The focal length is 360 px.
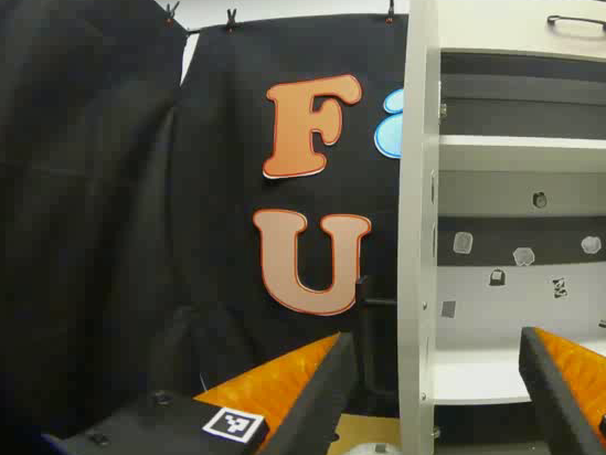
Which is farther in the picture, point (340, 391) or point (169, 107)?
point (169, 107)

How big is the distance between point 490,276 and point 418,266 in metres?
0.56

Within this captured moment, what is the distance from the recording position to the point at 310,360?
0.14 meters

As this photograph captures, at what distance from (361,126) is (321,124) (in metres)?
0.11

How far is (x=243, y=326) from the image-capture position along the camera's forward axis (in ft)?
3.35

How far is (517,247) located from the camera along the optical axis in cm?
64.1

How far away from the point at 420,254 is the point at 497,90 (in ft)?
1.91

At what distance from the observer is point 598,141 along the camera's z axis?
0.37 m

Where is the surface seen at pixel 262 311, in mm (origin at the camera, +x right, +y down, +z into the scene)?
(-131, 272, 994)

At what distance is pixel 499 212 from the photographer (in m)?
0.65

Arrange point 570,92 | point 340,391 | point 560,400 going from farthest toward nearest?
point 570,92
point 340,391
point 560,400

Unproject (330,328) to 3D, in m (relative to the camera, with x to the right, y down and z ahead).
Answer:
(0.056, 0.308, 0.924)

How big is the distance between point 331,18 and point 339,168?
534 mm

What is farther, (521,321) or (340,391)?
(521,321)

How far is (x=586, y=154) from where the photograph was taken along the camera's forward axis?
416mm

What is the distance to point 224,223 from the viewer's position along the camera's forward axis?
39.49 inches

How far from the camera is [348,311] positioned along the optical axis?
0.90 m

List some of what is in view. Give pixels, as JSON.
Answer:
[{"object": "square marker tag", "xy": [234, 424]}]
